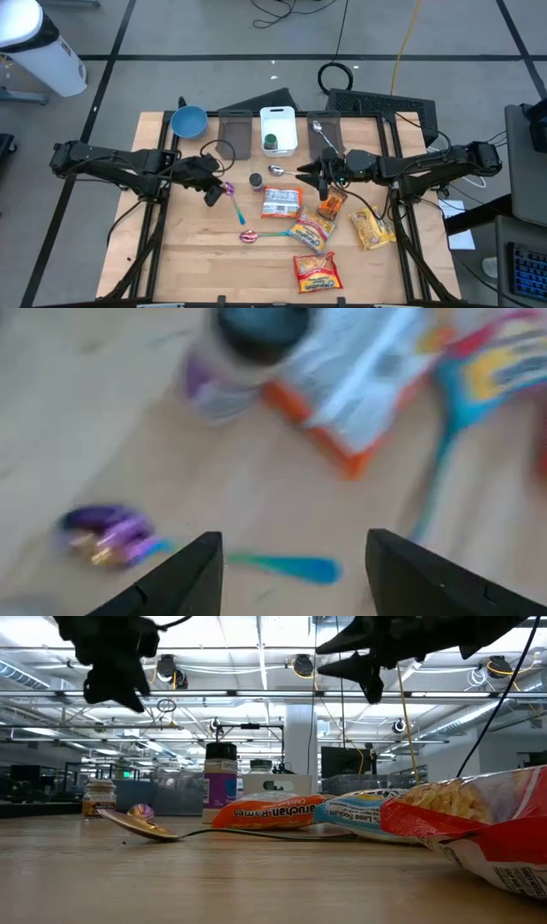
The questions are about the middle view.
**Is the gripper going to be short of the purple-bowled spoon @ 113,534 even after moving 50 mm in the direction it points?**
Yep

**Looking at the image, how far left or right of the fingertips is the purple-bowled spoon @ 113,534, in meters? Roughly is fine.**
Left 0.08 m

